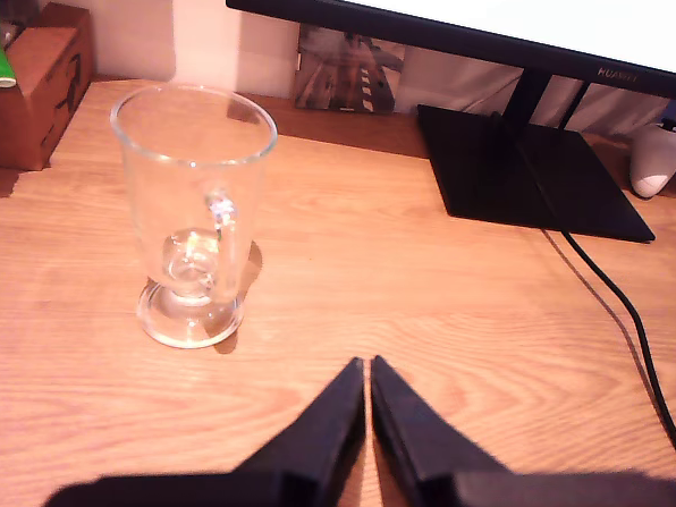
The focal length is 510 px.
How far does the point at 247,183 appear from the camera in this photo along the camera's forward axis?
0.201 metres

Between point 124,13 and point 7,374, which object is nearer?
point 7,374

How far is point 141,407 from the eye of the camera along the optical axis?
0.232 metres

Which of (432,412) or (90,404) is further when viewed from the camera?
(90,404)

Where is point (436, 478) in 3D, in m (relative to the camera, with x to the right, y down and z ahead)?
(0.013, 0.030, 0.067)

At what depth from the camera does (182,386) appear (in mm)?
244

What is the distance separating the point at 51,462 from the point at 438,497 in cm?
19.9

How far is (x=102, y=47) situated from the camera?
0.454 m

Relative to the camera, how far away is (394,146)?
47.1 cm

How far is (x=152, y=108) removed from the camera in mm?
216

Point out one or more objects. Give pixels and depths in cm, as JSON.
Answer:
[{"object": "cup", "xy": [195, 214], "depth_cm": 20.1}]

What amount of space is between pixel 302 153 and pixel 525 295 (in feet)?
0.690

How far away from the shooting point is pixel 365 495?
22.1 cm

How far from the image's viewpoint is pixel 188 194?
194mm

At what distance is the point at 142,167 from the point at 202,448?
0.121 meters

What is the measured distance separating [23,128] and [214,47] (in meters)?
0.198

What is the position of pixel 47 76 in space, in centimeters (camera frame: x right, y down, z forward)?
(-18.7, -11.4, 34.1)

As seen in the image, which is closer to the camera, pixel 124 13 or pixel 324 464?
pixel 324 464
